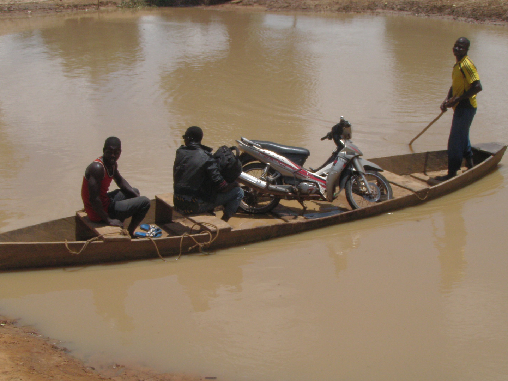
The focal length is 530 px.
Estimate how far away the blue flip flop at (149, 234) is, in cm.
537.1
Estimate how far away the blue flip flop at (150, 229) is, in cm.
549.2
